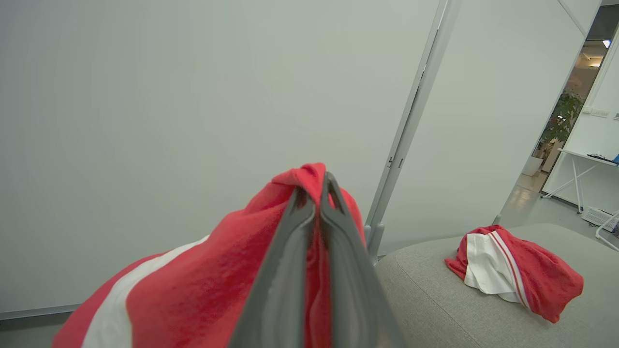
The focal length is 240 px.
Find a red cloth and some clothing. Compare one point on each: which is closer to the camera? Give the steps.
Red cloth: at (553, 283), depth ≈ 38.3 cm
Clothing: at (504, 265), depth ≈ 43.9 cm
Comparison: 38.3 < 43.9
Answer: red cloth
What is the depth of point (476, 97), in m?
0.84
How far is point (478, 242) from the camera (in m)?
0.48
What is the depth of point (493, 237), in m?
0.47
